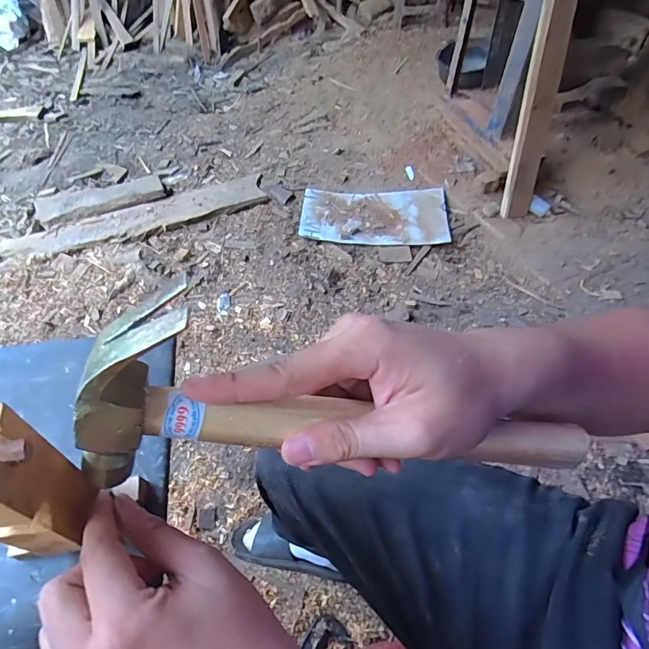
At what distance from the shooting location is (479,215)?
163.5cm

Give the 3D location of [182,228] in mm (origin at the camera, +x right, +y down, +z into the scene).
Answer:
(-529, -354, 1576)

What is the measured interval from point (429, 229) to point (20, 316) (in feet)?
4.63

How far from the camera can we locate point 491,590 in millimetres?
390

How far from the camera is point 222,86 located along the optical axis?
97.79 inches

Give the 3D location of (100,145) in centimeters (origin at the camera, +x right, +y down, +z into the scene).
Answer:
(-106.3, -84.6, 200.5)

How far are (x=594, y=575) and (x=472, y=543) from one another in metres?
0.10

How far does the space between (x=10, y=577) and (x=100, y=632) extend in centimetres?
11.1

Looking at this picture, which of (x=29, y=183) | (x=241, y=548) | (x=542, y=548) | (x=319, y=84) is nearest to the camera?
(x=542, y=548)

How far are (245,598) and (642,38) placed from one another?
1.84 meters

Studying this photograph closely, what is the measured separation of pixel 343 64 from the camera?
2.45 m

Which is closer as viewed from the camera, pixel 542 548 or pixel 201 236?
pixel 542 548

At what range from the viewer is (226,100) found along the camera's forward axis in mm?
2391

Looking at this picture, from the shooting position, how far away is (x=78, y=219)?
5.207 feet

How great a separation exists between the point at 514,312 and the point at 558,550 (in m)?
1.03

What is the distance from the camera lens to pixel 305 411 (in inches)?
8.41

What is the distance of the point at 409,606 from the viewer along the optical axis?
425mm

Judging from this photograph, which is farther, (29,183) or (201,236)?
(29,183)

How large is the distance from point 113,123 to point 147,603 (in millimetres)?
2467

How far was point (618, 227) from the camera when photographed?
1.56 meters

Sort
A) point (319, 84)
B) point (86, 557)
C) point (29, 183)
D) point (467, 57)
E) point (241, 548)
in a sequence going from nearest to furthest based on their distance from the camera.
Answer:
point (86, 557), point (241, 548), point (29, 183), point (467, 57), point (319, 84)

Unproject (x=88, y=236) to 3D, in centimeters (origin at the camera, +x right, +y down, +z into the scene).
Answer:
(-86.5, -32.2, 153.0)

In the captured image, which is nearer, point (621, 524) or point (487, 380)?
point (487, 380)
